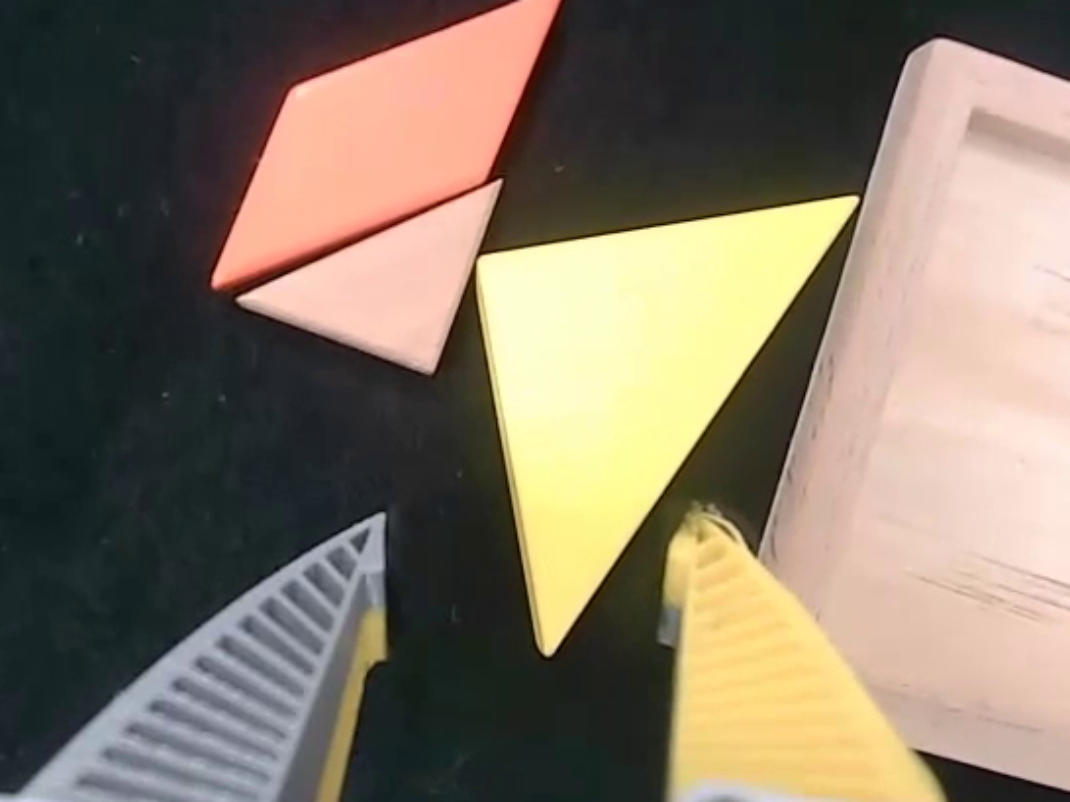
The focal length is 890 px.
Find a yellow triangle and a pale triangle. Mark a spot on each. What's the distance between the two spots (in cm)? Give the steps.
Yellow triangle: pixel (620, 338), depth ≈ 14.8 cm
Pale triangle: pixel (385, 295), depth ≈ 14.5 cm
Gap across the image ≈ 3.9 cm
Depth gap = 14.8 - 14.5 = 0.3 cm
Distance = sqrt(gap across the image^2 + depth gap^2) = sqrt(3.9^2 + 0.3^2) = 3.9 cm
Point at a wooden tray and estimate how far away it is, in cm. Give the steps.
Pixel: (927, 526)
Edges: (924, 48), (924, 750)
Size in the image = 750 - 48 = 702 px
Real size ≈ 12.2 cm
Depth = focal length * real size / size in the image = 890 * 12.2 / 702 = 15.5 cm
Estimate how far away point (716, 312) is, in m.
0.15
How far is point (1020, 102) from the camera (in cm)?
15.5
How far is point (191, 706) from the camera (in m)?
0.09
